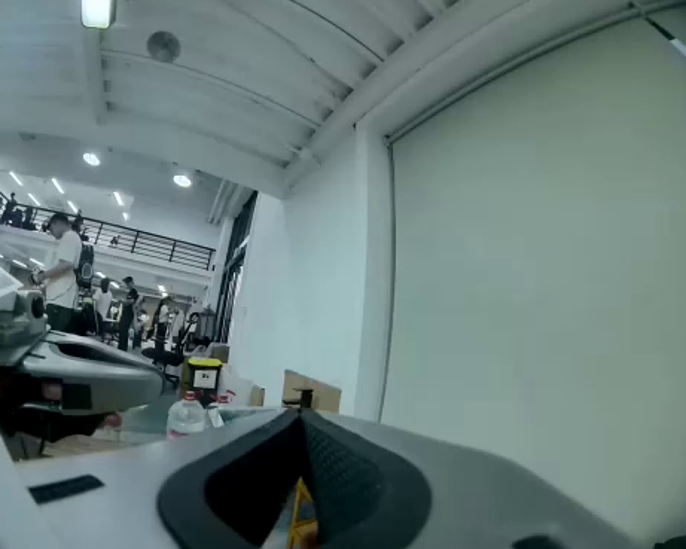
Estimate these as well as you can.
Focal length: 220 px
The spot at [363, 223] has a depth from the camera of 1.19 metres.
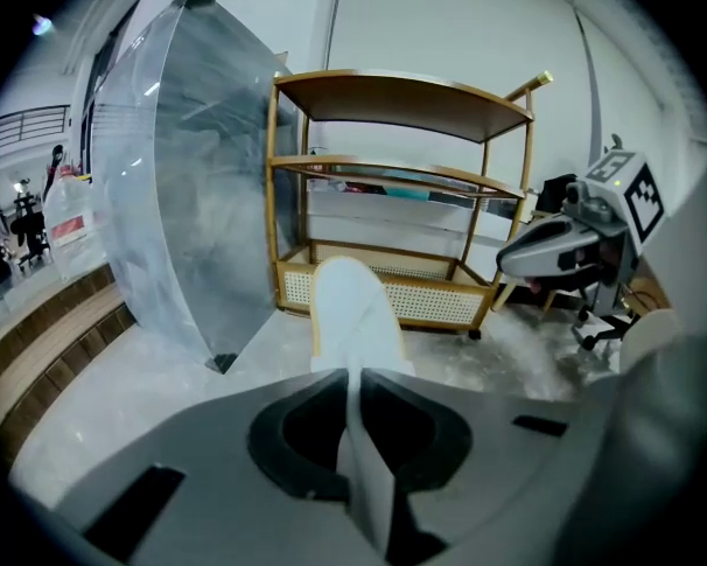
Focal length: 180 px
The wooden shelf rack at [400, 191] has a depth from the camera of 0.59 metres.
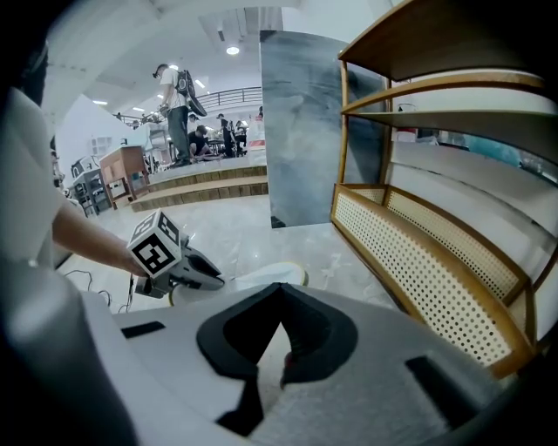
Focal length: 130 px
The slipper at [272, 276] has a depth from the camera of 0.31 metres.
